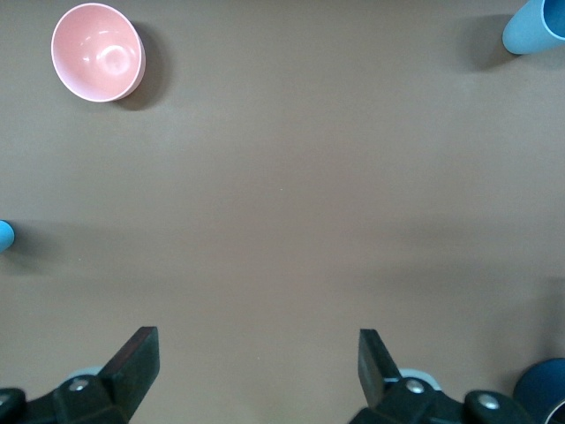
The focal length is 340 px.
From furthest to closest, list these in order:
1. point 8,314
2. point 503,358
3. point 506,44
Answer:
point 8,314
point 503,358
point 506,44

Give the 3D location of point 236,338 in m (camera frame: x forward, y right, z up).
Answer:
(0.623, -0.089, -0.229)

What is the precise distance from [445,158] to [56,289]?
28.38 inches

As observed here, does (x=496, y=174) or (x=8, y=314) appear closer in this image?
(x=496, y=174)

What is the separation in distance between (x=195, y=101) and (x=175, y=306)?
0.360 m

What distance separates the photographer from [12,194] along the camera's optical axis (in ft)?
1.955

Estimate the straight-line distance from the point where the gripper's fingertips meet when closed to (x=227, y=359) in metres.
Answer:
0.523

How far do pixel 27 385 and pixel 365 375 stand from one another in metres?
0.804

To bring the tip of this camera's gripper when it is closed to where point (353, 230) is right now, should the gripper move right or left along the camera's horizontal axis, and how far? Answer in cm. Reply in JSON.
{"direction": "right", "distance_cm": 12.6}

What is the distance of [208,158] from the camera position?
22.25 inches

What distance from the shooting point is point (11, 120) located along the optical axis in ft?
1.877

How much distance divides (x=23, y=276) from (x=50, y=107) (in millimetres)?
314

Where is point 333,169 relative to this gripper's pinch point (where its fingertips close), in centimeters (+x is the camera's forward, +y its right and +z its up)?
(39.3, 9.0, 13.2)

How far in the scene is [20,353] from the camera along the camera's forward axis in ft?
2.147

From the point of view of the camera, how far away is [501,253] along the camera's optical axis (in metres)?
0.567

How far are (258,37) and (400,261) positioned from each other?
16.93 inches

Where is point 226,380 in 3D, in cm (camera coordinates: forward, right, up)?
(64.0, -11.0, -31.4)

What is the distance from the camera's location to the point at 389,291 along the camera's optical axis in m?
0.589

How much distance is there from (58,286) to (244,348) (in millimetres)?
360

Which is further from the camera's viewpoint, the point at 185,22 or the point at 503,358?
the point at 503,358

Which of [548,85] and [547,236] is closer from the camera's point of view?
[548,85]

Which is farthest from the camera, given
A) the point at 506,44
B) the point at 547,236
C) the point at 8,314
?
the point at 8,314

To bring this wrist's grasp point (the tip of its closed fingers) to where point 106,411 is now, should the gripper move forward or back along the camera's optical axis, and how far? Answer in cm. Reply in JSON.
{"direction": "back", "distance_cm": 7.4}

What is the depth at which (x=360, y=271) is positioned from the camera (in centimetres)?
58.6

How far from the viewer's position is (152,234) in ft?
1.952

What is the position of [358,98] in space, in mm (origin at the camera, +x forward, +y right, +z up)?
(535, 116, 180)

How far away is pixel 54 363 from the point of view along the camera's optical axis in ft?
2.146
